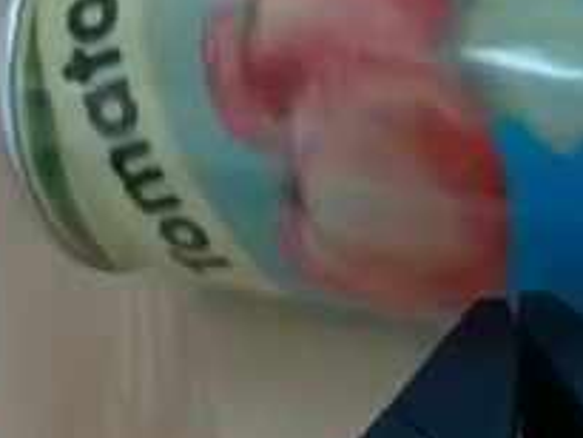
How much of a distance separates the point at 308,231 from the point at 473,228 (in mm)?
23

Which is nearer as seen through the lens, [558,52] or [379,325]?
[558,52]

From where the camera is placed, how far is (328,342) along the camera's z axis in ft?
0.544

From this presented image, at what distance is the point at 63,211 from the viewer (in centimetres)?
14.1

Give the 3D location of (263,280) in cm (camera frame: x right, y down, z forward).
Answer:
(-0.4, 0.9, 13.6)

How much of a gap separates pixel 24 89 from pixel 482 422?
0.286 feet

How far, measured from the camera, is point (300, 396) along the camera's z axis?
162mm

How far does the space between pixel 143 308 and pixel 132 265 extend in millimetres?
36

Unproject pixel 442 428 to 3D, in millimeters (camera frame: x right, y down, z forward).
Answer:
(12, 16, 72)

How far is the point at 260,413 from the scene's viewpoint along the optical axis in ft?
0.534

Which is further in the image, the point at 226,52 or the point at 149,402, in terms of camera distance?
the point at 149,402

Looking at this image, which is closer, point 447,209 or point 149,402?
point 447,209

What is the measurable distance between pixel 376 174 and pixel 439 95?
0.044 ft

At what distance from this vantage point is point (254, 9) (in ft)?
0.388

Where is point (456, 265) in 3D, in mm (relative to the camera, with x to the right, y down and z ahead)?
(21, 6, 116)

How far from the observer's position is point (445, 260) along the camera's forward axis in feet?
0.381

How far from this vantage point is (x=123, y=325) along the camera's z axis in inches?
7.13

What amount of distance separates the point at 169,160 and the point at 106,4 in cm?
2.3

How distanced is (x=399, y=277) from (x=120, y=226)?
0.139ft

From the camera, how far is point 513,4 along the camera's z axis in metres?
0.104

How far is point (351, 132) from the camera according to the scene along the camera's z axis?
0.114 meters
